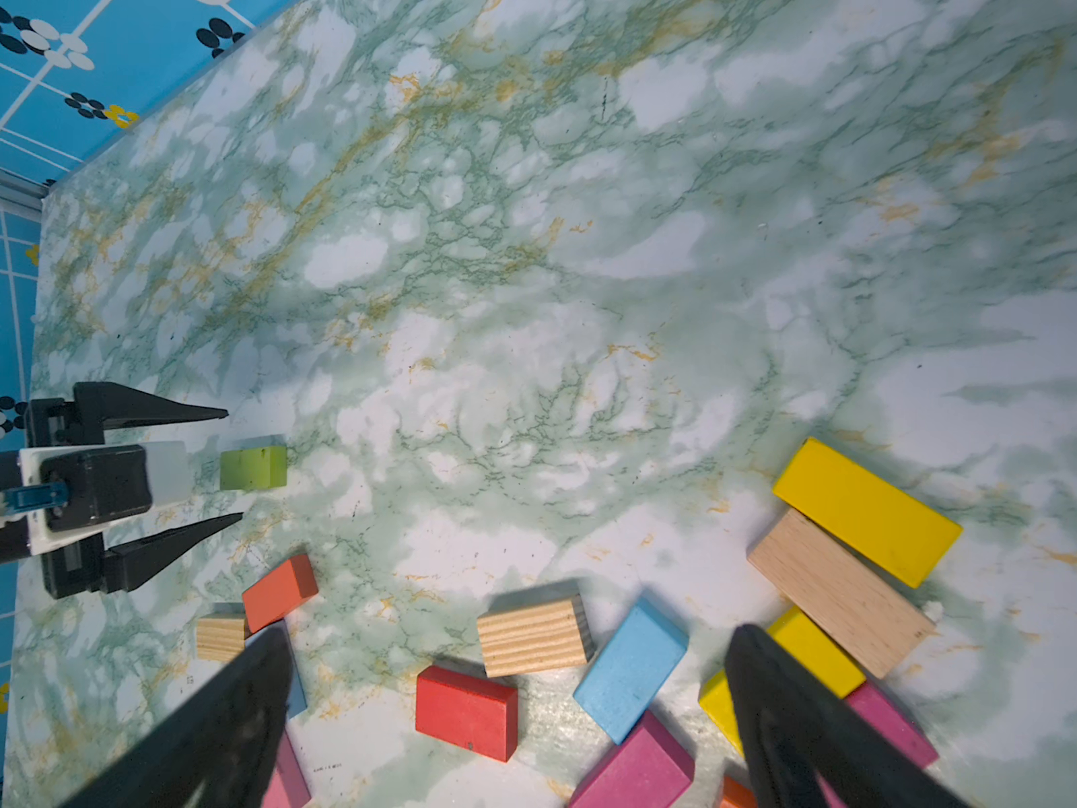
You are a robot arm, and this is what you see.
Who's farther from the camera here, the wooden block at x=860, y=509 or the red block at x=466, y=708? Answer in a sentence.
That's the red block.
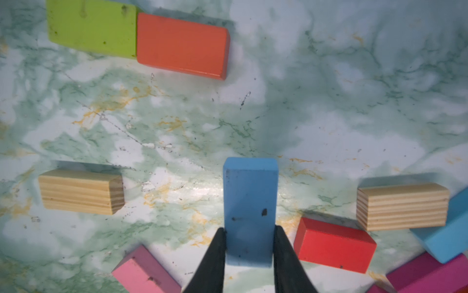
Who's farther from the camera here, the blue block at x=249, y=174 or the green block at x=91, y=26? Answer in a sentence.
That's the green block.
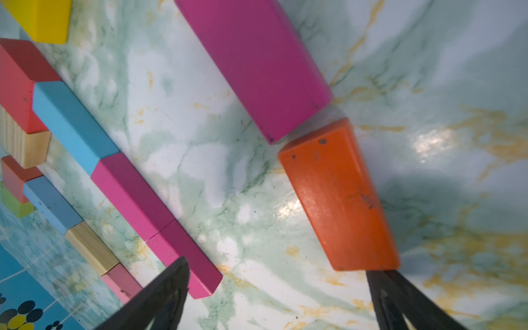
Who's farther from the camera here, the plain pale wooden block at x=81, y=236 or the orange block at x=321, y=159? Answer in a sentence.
That's the plain pale wooden block.
